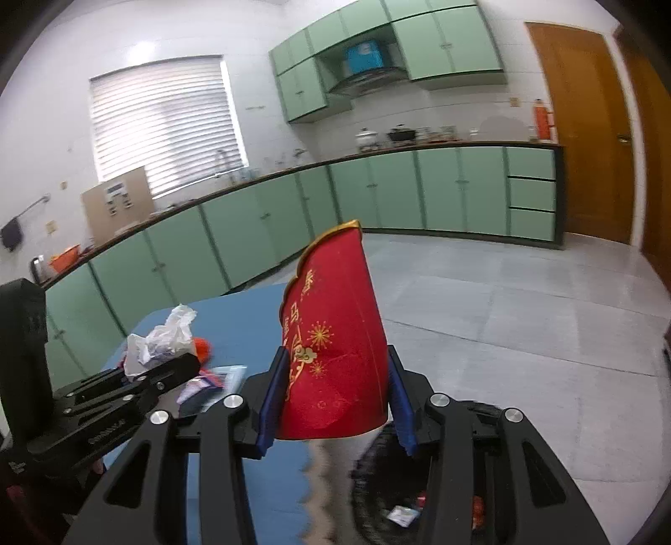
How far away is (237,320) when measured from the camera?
0.49 m

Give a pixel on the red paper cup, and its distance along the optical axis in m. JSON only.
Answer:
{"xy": [336, 336], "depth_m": 0.087}

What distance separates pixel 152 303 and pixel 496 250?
2.40 m

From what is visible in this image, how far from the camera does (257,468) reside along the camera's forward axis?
0.21m

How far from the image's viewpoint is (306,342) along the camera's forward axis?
0.296 ft

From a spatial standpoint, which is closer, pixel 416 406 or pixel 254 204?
pixel 416 406

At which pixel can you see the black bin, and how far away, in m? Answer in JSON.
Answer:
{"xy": [390, 495], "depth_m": 0.390}

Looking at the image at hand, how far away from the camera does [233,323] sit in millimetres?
486

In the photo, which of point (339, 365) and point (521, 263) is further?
point (521, 263)

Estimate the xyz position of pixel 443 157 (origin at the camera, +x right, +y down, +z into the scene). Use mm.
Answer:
(810, -969, 1654)

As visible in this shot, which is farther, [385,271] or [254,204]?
[254,204]

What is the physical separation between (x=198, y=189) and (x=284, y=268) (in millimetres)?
1085

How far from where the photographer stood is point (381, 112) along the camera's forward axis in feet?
7.30

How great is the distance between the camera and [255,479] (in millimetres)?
194

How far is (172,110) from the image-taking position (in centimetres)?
155.1

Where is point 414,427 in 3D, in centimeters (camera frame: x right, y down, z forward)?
(2.2, 4.0, 6.3)

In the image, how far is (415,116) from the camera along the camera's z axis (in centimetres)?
204.2

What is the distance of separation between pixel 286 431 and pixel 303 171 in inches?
94.14

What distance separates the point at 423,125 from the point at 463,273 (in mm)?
1603
